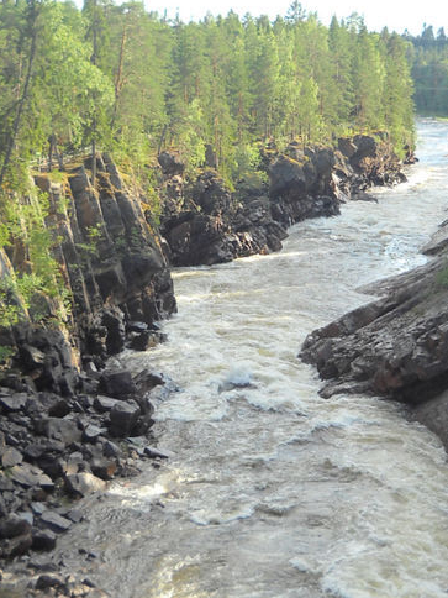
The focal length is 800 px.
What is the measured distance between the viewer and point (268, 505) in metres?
26.2

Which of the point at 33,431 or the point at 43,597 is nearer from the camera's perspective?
the point at 43,597

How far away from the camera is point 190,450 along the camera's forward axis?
102ft

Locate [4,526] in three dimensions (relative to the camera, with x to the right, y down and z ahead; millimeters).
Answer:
(-6473, 6741, 24321)

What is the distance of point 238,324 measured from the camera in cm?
4603

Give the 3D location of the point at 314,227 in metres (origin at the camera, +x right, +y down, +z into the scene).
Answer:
(8.71, -6.84, 76.86)

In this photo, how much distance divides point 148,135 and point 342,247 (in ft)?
72.8

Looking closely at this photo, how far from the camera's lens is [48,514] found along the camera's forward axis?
25563 millimetres

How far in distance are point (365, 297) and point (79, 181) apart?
62.7ft

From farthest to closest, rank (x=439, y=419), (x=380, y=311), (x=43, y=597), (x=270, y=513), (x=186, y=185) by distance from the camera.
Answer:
(x=186, y=185)
(x=380, y=311)
(x=439, y=419)
(x=270, y=513)
(x=43, y=597)

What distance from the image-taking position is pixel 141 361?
41.3 m

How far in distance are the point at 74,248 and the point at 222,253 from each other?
22.1m

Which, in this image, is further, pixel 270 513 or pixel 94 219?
pixel 94 219

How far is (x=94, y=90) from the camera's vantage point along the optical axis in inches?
2289

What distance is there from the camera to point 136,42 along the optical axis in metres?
65.2

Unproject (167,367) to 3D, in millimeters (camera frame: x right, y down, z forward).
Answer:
(-2767, 3376, 39909)

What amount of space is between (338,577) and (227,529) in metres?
4.42

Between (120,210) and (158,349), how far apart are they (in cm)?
1050

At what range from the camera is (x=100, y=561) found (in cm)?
2350

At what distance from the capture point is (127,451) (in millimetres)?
30706

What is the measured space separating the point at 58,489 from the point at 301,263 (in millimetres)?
36907

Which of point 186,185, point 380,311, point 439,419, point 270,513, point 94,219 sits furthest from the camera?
point 186,185

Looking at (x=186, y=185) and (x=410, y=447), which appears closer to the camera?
(x=410, y=447)
